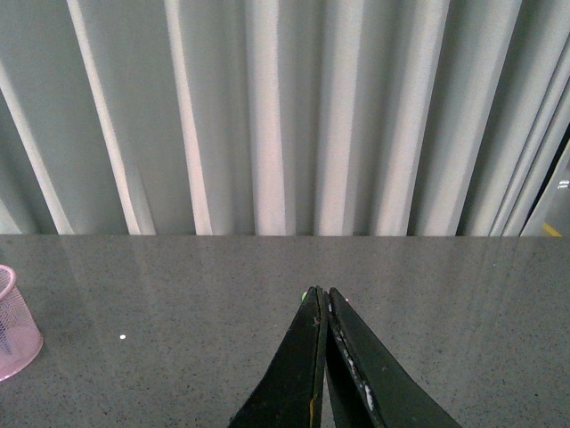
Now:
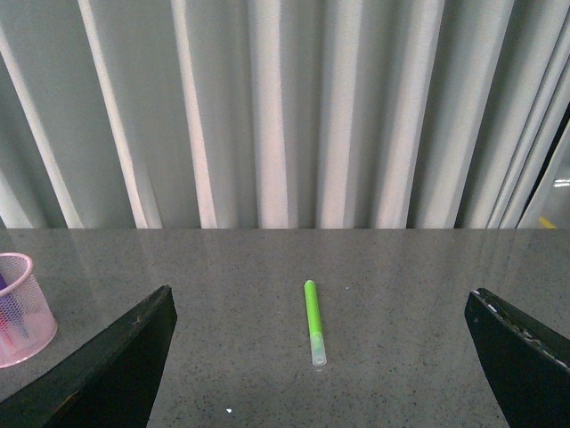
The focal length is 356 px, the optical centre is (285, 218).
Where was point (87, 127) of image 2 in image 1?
[78, 130]
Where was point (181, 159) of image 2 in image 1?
[175, 163]
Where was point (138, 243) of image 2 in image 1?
[130, 251]
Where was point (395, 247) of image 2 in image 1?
[396, 256]
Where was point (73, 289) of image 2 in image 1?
[61, 299]
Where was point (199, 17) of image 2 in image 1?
[194, 17]
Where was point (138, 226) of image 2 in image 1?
[131, 233]
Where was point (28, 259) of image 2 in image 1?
[11, 270]
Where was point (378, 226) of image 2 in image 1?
[379, 233]
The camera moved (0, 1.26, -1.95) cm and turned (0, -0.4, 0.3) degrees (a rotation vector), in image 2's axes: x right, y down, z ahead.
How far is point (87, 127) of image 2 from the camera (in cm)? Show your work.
In image 1: (78, 130)
Lens distortion: small
Without the rotation = (78, 130) rotated by (0, 0.4, -0.3) degrees = (81, 131)
Shift in x = 81 - 87 = -6 px, too small to triangulate
Depth ~ 60.0 cm
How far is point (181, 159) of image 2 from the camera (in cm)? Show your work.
In image 1: (175, 163)
Lens distortion: small
Without the rotation = (175, 163) rotated by (0, 0.4, -0.3) degrees = (177, 164)
Shift in y = 164 - 159 = 5 px, too small to triangulate
Depth ~ 64.3 cm
